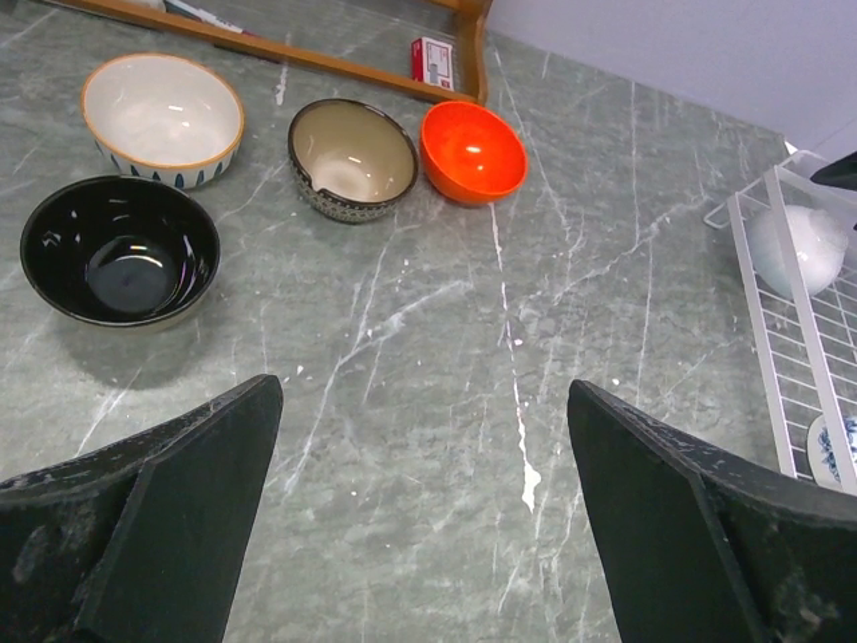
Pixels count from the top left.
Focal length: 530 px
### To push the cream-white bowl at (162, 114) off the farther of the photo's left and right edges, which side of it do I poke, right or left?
left

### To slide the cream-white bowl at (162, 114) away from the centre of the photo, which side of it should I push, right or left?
right

